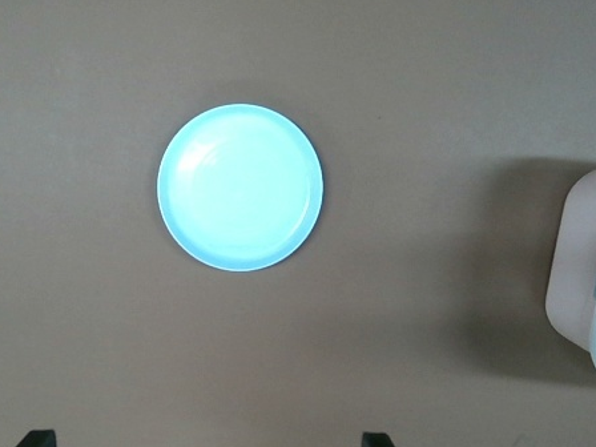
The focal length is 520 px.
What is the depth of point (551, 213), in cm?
58.1
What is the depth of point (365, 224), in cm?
59.4
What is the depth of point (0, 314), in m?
0.632
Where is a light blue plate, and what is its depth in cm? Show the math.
Position in the image: (241, 174)
Endpoints: (240, 104), (240, 270)
Apparent span = 270 − 104 = 166 px
True span ≈ 18.5 cm
Depth = focal length × true span / apparent span = 520 × 18.5 / 166 = 58.0 cm
